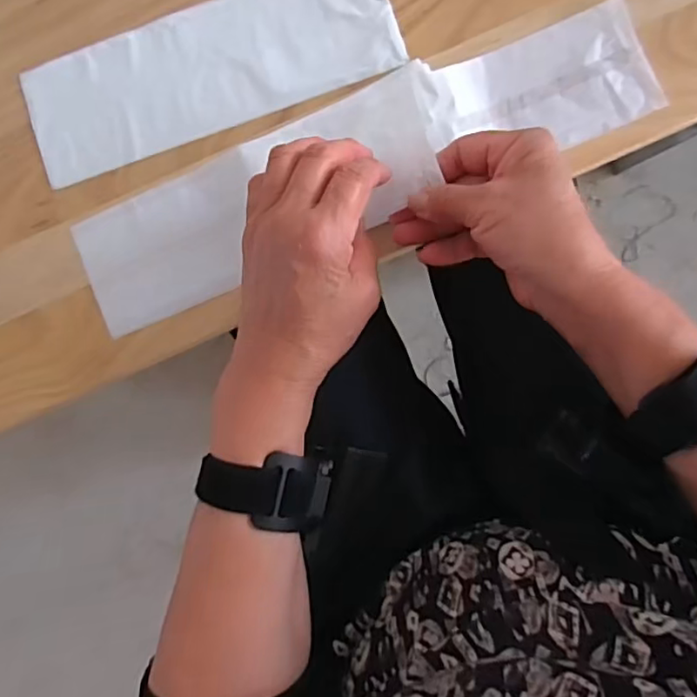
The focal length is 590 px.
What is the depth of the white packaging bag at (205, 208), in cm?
37.0
